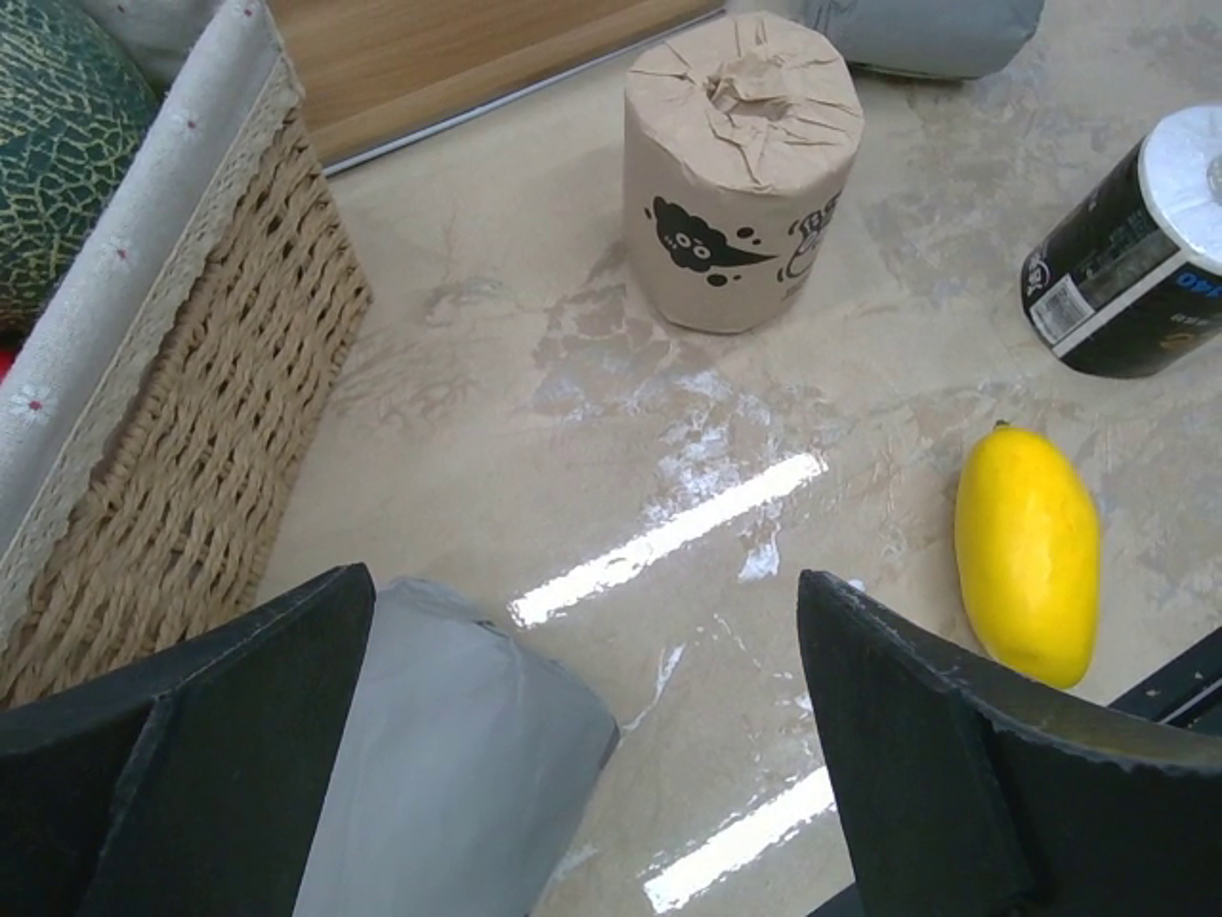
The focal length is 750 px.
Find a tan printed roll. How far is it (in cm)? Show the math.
Location: (739, 106)
Endpoints: (625, 172), (848, 172)
Apparent size = 848 - 625 = 223 px
Actual size ~ 10.1 cm
Distance from the camera = focal length * actual size / apparent size = 750 * 10.1 / 223 = 34.0 cm
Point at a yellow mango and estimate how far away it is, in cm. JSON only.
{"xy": [1024, 507], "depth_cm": 33.1}
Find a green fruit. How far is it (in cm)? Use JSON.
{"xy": [79, 106], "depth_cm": 21.9}
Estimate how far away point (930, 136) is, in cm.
47.4
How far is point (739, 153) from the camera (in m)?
0.311
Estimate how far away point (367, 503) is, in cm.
36.5
